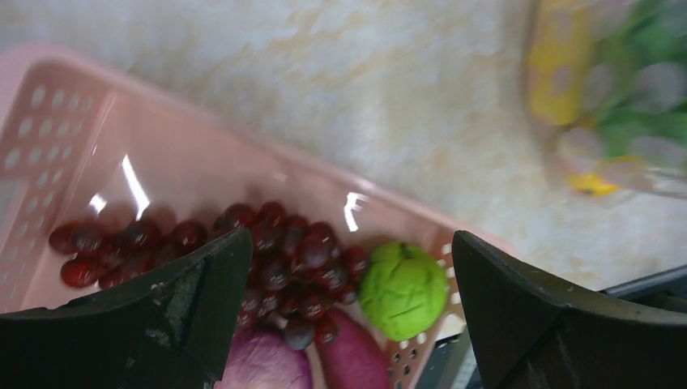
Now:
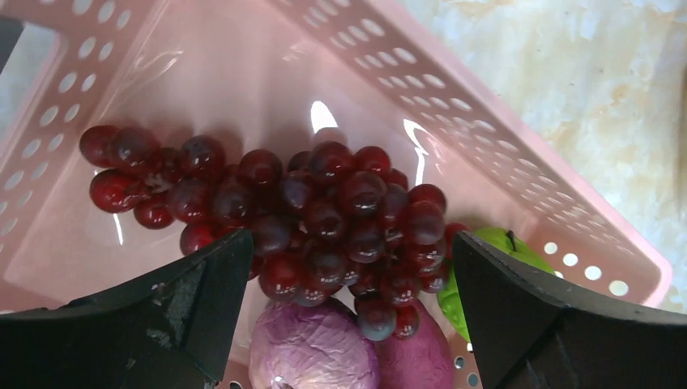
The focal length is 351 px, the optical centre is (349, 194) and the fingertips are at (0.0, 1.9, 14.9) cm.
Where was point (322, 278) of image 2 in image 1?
[245, 307]
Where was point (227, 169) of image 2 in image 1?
[163, 240]
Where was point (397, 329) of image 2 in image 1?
[318, 338]
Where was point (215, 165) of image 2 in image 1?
[153, 239]
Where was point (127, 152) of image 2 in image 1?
[85, 241]
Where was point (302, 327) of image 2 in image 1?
[243, 350]
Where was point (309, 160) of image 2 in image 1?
[223, 221]
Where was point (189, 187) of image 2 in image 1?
[135, 259]
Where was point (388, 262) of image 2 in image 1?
[304, 286]
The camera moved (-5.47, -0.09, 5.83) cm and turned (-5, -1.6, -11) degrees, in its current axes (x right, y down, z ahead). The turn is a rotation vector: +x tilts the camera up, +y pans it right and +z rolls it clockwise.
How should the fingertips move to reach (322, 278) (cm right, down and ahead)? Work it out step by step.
Same point in image 1: (245, 307)
Lens distortion: small
Without the rotation = (245, 307) rotated by (5, 1.6, 11) degrees = (241, 253)
Disparity in x = 241 - 322 = -81 px
Pixels from centre = 241 - 349 = -108 px
Depth = (focal length · move right - pixels from centre · move ahead) / disparity = (351 · (-5.47) - (-108) · 5.83) / (-81) = (-1919.97 - (-629.64)) / (-81) = -1290.33 / (-81) = 15.9 cm
Right of the camera = (x - centre x) · depth / focal length = (322 - 349) · 15.9 / 351 = -1.2 cm
Down from the camera = (y - centre y) · depth / focal length = (278 - 194) · 15.9 / 351 = 3.8 cm
From the fingertips = (right, down, depth) - fingertips = (-1.2, 3.8, 15.9) - (0.0, 1.9, 14.9) = (-1.2, 1.9, 1.0) cm
If I closed now, would that point be between the fingertips? no
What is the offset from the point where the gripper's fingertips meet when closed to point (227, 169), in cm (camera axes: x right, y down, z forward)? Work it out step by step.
Same point in image 1: (163, 240)
Lens distortion: small
Without the rotation = (163, 240) rotated by (5, 1.6, 11) degrees = (174, 174)
Disparity in x = 174 - 227 = -53 px
Pixels from centre = 174 - 349 = -175 px
Depth = (focal length · move right - pixels from centre · move ahead) / disparity = (351 · (-5.47) - (-175) · 5.83) / (-53) = (-1919.97 - (-1020.25)) / (-53) = -899.72 / (-53) = 17.0 cm
Right of the camera = (x - centre x) · depth / focal length = (227 - 349) · 17.0 / 351 = -5.9 cm
Down from the camera = (y - centre y) · depth / focal length = (169 - 194) · 17.0 / 351 = -1.2 cm
From the fingertips = (right, down, depth) - fingertips = (-5.9, -1.2, 17.0) - (0.0, 1.9, 14.9) = (-5.9, -3.1, 2.1) cm
If I closed now, would that point be between the fingertips? no
